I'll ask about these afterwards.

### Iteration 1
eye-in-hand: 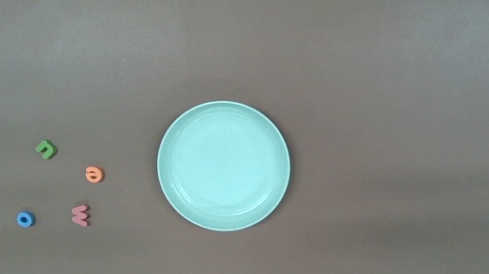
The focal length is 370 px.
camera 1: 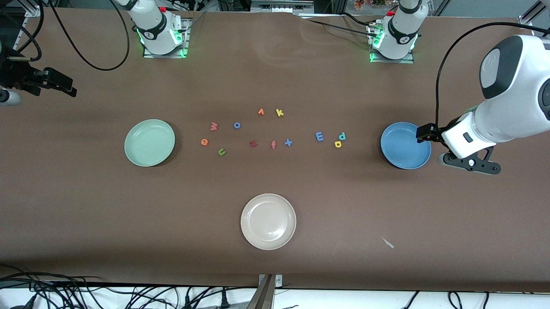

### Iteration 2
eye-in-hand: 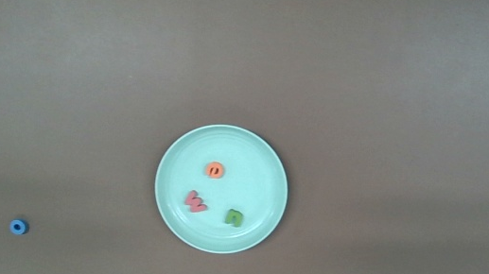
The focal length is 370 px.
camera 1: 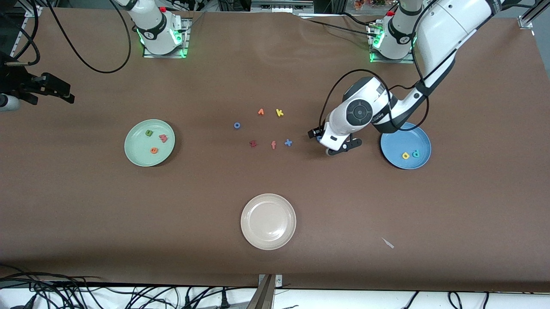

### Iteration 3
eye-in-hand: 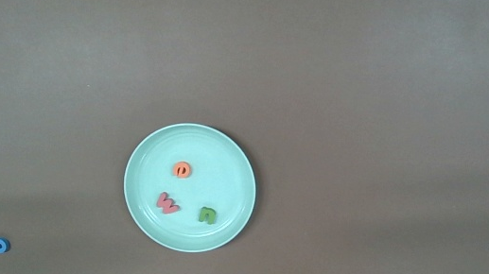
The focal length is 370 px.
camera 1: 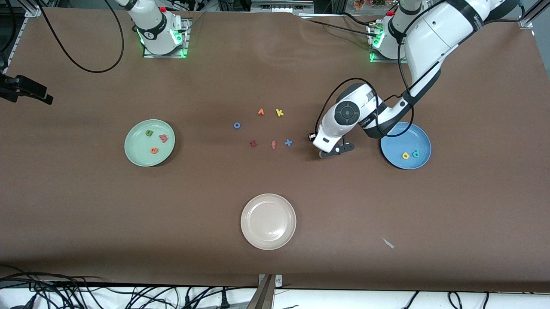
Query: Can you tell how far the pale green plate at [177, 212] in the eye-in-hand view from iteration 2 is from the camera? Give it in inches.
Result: 22.5
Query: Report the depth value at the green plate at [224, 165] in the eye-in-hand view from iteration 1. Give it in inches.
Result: 22.2
